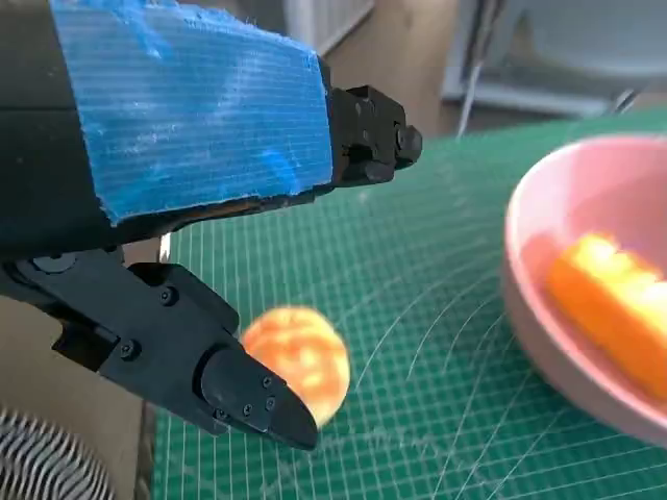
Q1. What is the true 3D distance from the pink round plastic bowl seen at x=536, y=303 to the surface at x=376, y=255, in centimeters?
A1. roughly 14.7 cm

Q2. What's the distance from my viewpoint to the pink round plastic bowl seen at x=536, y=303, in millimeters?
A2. roughly 200 mm

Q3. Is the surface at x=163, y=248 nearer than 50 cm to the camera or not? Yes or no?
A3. yes

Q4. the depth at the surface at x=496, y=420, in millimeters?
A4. roughly 257 mm

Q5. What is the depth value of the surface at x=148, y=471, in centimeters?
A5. roughly 24.7 cm

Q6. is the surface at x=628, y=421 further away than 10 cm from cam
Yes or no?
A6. yes

